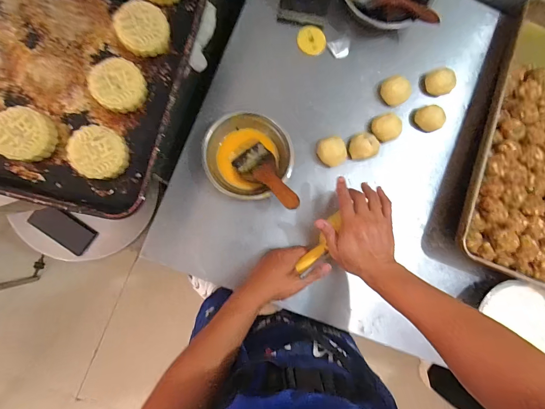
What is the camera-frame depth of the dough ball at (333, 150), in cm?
61.8
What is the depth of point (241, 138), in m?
0.567
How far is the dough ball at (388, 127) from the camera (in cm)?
62.6
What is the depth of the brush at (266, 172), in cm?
56.7
